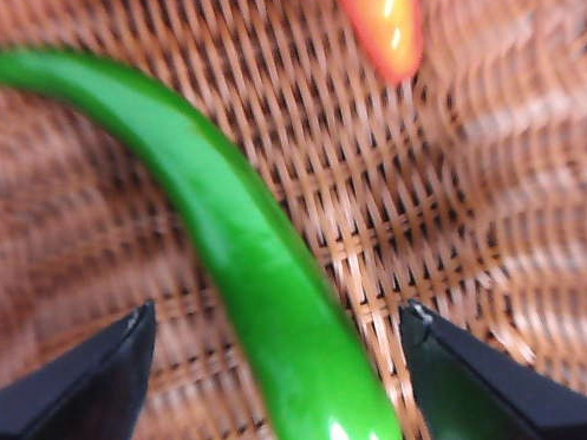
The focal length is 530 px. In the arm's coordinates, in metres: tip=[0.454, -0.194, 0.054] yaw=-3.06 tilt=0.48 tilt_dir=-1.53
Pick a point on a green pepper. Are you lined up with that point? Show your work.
Green pepper: at (331, 411)
Spot straight below the gripper: (280, 319)
Gap right in the image ~ 0.011 m
Gap up in the image ~ -0.022 m
Image right, in the arm's axes = (cos(yaw), sin(yaw)) = (cos(-3.06), sin(-3.06)) = (-0.997, -0.082)
Image up, in the arm's axes = (-sin(yaw), cos(yaw)) = (0.082, -0.997)
Move = gap right * image right + gap up * image up = 0.011 * (-0.997, -0.082) + (-0.022) * (0.082, -0.997) = (-0.013, 0.021) m
Target = tip + move = (0.454, -0.194) + (-0.013, 0.021) = (0.441, -0.173) m
Distance to move = sqrt((-0.013)**2 + 0.021**2) = 0.025 m
Lined up (within 0.02 m)? 0.025 >= 0.02, so no
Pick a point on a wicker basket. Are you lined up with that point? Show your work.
Wicker basket: at (480, 189)
Spot straight below the gripper: (280, 319)
Gap right in the image ~ 0.060 m
Gap up in the image ~ 0.036 m
Image right, in the arm's axes = (cos(yaw), sin(yaw)) = (cos(-3.06), sin(-3.06)) = (-0.997, -0.082)
Image up, in the arm's axes = (-sin(yaw), cos(yaw)) = (0.082, -0.997)
Move = gap right * image right + gap up * image up = 0.060 * (-0.997, -0.082) + 0.036 * (0.082, -0.997) = (-0.057, -0.041) m
Target = tip + move = (0.454, -0.194) + (-0.057, -0.041) = (0.397, -0.235) m
Distance to move = sqrt((-0.057)**2 + (-0.041)**2) = 0.070 m
Lined up (within 0.02 m)? 0.070 >= 0.02, so no
